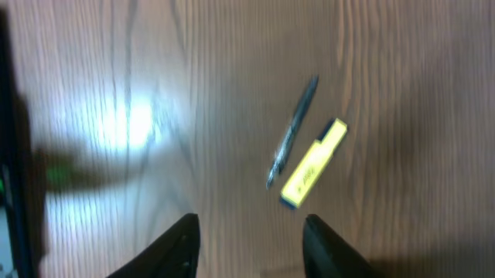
the yellow highlighter breadth = 2.8 cm
the black pen distance from lens = 29.7 cm
distance from camera to the yellow highlighter = 29.1 cm
the yellow highlighter longest dimension = 11.5 cm
